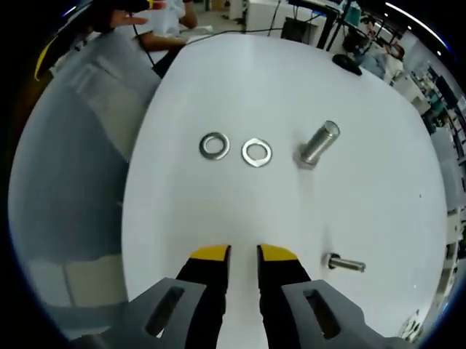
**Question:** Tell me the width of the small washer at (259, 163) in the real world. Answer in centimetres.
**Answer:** I'd estimate 3.5 centimetres.

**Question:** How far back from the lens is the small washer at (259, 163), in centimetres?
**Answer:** Somewhere near 16.8 centimetres.

